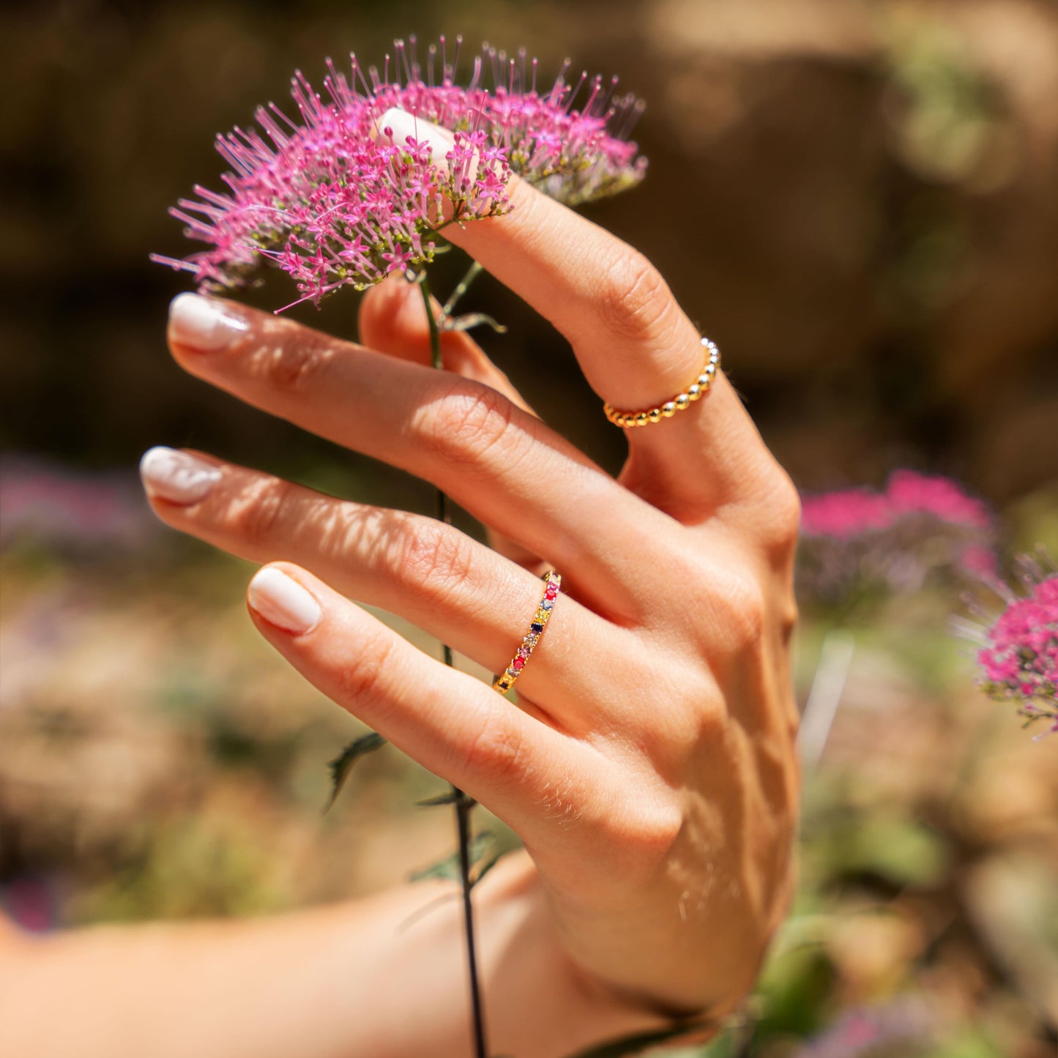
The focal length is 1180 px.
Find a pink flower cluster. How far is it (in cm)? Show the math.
Position in the image: (389, 185)
Opposite edges: (152, 257), (639, 105)
Span in the image = √((639 − 152)² + (257 − 105)²) = 510 px
Actual span ≈ 7.6 cm
Depth = focal length × actual span ÷ span in the image = 1180 × 7.6 ÷ 510 = 17.6 cm
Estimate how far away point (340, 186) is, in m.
0.17
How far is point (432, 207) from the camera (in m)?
0.17
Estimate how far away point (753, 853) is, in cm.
21.0
